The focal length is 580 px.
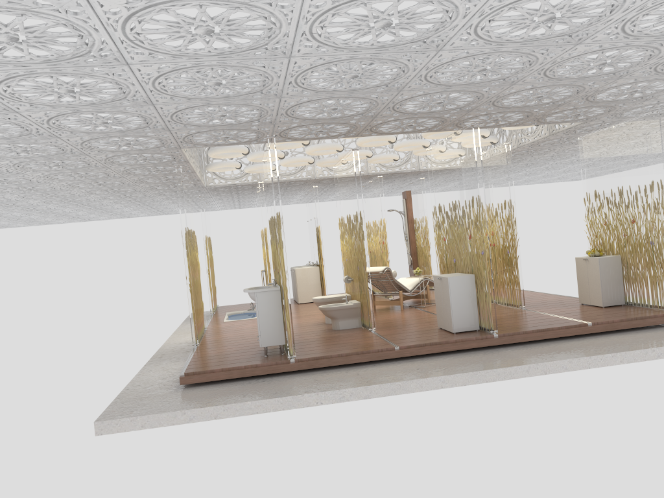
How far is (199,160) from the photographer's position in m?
11.6

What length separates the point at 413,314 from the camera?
376 inches

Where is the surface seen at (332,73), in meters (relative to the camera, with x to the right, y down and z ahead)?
(0.00, -1.55, 5.08)

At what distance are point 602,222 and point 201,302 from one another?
6406mm

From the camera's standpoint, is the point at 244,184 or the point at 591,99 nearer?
the point at 591,99

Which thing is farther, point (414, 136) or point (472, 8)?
point (414, 136)

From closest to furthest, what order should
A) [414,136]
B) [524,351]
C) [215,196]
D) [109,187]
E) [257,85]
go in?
[257,85]
[524,351]
[109,187]
[414,136]
[215,196]

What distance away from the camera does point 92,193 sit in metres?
11.9

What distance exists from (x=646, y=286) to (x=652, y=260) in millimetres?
389

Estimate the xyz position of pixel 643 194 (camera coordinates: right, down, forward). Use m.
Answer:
(4.21, -0.73, 7.78)

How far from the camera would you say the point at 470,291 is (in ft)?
24.2

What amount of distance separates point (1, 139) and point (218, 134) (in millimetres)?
2409

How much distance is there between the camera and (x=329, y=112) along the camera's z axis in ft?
21.9

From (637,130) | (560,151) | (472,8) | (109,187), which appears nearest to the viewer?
(472,8)

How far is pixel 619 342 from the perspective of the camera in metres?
6.72

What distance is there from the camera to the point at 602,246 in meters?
8.79

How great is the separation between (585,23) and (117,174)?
7712 millimetres

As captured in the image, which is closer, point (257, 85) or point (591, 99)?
point (257, 85)

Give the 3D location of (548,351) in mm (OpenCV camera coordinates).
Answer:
(2473, 1172, 6557)

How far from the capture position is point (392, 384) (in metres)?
5.83

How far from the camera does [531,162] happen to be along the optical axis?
13914 millimetres

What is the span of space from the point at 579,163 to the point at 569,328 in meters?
9.38

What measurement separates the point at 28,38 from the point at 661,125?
7.24 metres
